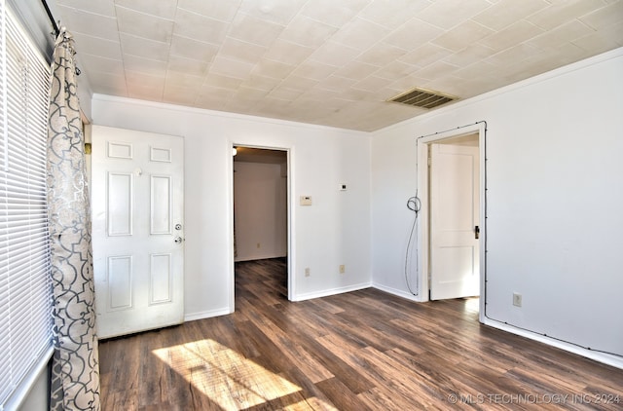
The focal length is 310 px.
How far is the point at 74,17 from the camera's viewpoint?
1815 mm

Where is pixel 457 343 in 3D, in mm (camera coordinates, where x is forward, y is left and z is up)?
(2785, -1324, -1253)

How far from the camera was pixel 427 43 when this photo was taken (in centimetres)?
216

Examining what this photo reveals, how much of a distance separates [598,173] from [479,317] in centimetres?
173

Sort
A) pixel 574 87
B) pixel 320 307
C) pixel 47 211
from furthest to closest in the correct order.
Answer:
pixel 320 307 → pixel 574 87 → pixel 47 211

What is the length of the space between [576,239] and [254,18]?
300 centimetres

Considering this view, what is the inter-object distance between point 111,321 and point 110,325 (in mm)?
35

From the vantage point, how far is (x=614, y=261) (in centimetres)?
235

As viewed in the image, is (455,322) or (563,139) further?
(455,322)

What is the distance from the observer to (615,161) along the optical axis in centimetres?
234

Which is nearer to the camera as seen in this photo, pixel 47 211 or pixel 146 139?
pixel 47 211

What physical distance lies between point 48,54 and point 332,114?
2.76 metres

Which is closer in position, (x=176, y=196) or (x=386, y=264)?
(x=176, y=196)

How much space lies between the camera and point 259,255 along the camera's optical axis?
723 centimetres

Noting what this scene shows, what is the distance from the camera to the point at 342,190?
4.51 m

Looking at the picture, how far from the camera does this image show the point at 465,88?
2.98 metres

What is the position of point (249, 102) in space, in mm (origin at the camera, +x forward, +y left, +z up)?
(3348, 676, 1123)

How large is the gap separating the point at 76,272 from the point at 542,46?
3290 millimetres

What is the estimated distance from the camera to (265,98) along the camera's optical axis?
3.24 meters

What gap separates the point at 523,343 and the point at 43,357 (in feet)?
11.4

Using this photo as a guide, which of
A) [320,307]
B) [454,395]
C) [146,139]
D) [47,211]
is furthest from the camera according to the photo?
[320,307]

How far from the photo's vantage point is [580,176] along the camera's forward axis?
8.27 ft

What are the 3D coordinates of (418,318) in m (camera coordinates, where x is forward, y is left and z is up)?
(3.41, -1.19, -1.26)
